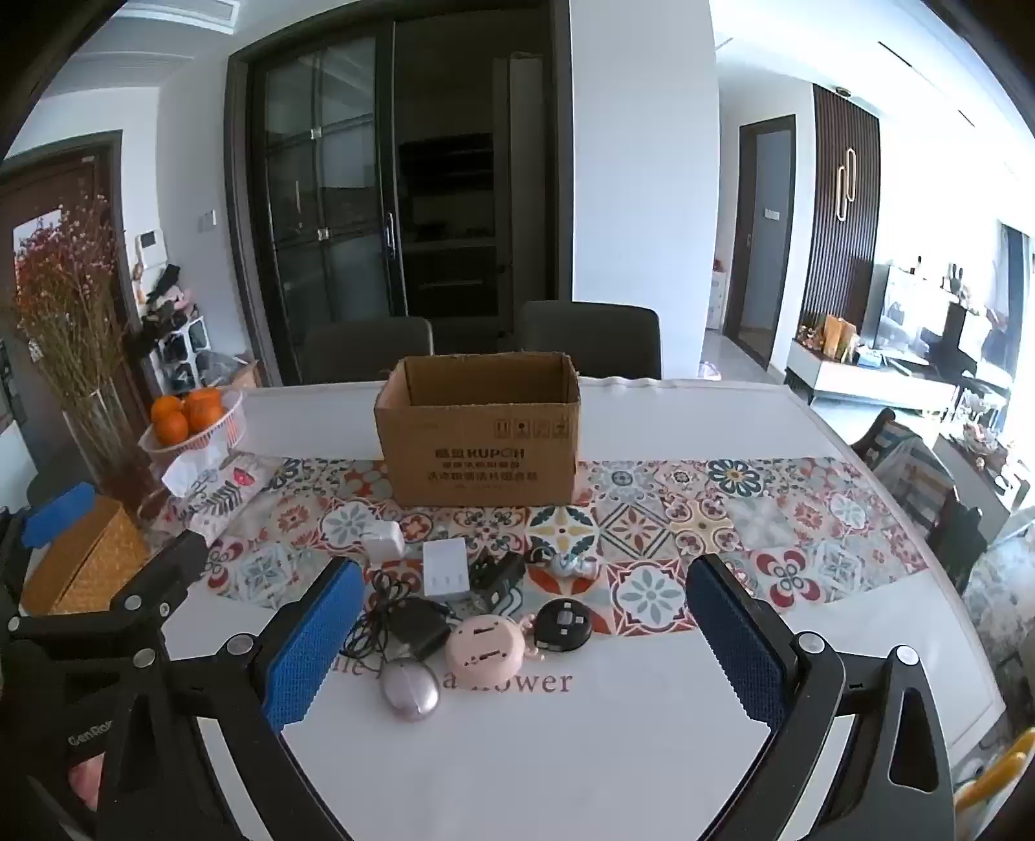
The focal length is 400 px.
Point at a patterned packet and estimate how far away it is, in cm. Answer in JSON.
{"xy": [224, 489], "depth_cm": 46.2}
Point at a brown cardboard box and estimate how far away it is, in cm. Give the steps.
Position in the image: (472, 430)
Opposite edges: (378, 430), (578, 428)
Size in pixels = √((578 - 378)² + (430 - 428)²) = 200 px
True size ≈ 22.6 cm
Depth = focal length × true size / size in pixels = 400 × 22.6 / 200 = 45.2 cm
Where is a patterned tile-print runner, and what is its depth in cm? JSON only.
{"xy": [803, 530], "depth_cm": 44.9}
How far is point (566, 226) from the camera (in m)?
1.377
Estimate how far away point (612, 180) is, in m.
1.261
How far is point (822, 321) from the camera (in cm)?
214.3
